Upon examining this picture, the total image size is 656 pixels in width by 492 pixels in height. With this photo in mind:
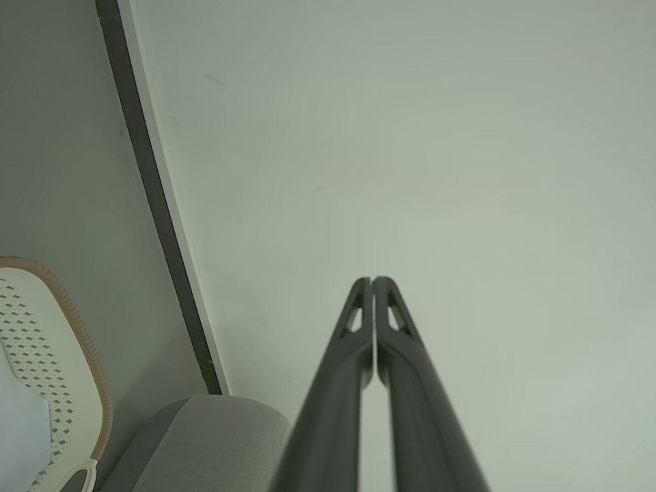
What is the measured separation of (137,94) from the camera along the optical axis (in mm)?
671

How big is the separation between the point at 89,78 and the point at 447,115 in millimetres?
630

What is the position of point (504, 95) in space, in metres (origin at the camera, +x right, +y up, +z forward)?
(0.322, 0.276, 0.581)

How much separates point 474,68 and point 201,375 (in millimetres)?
990

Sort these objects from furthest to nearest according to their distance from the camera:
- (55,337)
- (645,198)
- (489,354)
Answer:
1. (489,354)
2. (645,198)
3. (55,337)

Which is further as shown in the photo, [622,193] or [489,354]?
[489,354]

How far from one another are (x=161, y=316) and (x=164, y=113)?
44.1 centimetres

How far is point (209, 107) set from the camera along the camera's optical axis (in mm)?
671

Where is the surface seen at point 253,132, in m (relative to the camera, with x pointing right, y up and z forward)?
(-0.141, 0.220, 0.678)

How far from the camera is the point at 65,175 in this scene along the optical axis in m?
0.57

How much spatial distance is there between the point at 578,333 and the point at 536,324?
11.3 cm

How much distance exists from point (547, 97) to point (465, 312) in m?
0.48

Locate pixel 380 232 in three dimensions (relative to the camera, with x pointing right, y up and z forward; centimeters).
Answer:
(11.7, 2.9, 72.3)

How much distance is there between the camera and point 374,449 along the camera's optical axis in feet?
3.15

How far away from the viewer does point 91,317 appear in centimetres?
61.2

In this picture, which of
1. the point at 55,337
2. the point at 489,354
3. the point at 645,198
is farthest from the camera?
the point at 489,354

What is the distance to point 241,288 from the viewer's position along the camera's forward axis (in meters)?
0.83

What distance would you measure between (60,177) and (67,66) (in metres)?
0.18

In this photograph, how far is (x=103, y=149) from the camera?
0.64 metres

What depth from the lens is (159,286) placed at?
79.3cm

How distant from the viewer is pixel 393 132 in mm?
638

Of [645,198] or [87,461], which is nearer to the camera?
[87,461]
